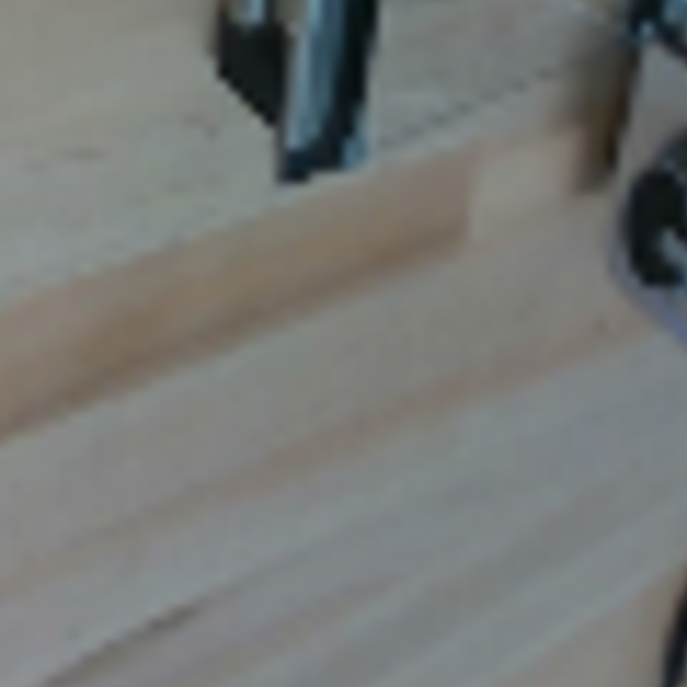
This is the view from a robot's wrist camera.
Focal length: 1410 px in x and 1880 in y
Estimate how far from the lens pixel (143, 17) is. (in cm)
37.8 cm
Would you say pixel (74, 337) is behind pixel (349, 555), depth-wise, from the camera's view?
no
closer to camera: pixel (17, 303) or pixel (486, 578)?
pixel (17, 303)
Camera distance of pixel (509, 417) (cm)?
57.8 cm
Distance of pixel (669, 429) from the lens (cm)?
67.1 cm
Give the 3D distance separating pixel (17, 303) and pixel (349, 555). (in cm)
19.1 cm
